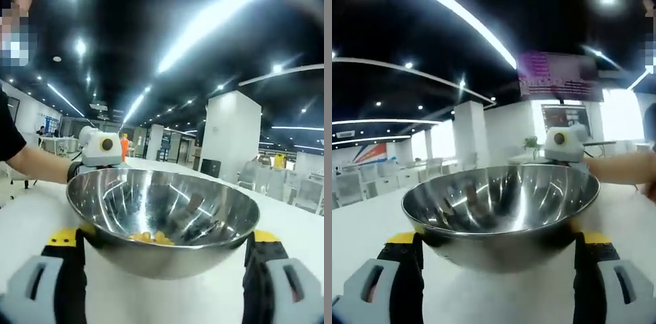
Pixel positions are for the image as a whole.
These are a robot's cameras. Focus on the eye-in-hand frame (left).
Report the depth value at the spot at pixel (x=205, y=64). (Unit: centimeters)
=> The camera is 229.4 centimeters from the spot at pixel (x=205, y=64).
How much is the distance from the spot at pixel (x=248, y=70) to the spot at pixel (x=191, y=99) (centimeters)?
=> It comes to 216.7 centimeters.
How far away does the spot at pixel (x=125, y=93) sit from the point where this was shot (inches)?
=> 170.9 inches from the camera.
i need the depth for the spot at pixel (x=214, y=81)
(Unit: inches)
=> The camera is 109.9 inches from the spot at pixel (x=214, y=81).
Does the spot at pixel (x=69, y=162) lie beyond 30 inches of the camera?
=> nope
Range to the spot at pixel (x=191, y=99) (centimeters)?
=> That's 401.5 centimeters.
